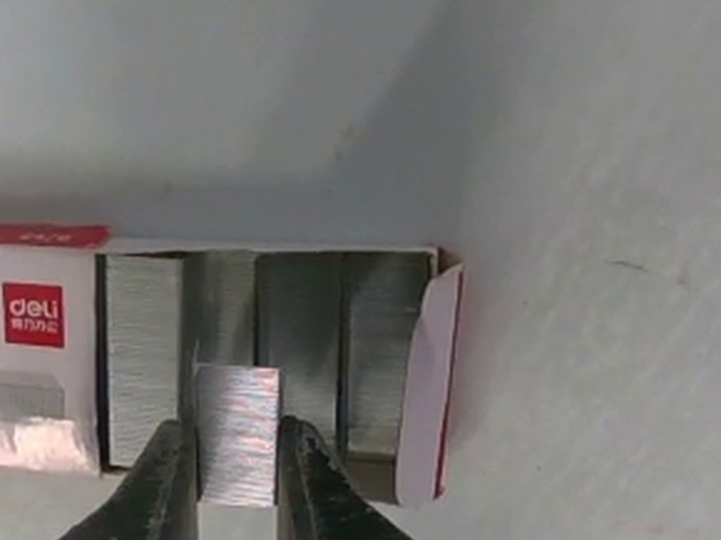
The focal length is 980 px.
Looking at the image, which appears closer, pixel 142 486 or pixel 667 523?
pixel 142 486

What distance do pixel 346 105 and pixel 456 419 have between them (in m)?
0.053

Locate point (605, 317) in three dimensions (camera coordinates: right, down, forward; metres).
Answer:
(0.037, 0.007, 0.152)

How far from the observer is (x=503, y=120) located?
14.7 cm

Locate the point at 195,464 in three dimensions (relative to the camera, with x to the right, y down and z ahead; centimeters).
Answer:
(-2.4, 2.8, 13.6)

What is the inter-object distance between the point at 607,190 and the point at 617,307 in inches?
0.71

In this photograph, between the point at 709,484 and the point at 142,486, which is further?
the point at 709,484

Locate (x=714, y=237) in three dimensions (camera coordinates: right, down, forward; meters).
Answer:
(0.051, -0.004, 0.148)

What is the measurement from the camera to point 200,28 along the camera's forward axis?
147mm

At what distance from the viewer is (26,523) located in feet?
0.560

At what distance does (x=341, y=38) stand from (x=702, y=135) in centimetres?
5.3

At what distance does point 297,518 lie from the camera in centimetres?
10.2

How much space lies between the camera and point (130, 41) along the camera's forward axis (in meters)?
0.148

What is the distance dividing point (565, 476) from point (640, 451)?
0.012 meters

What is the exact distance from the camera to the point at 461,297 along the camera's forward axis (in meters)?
0.153

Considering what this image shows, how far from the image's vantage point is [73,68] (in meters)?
0.149

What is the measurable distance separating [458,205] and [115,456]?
6.8 cm

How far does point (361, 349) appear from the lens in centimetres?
15.2

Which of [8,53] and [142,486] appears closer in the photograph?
[142,486]

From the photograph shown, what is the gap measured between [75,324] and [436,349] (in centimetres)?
5.6

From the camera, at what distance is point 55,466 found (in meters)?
0.155
